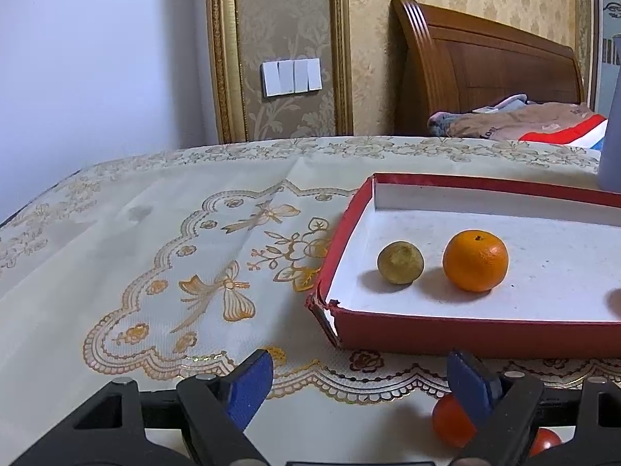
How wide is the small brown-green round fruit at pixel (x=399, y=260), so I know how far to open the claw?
Approx. 0.028 metres.

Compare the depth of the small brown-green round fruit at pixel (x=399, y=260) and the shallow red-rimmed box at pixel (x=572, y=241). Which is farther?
The shallow red-rimmed box.

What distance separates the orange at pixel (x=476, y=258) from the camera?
Approx. 0.228 metres.

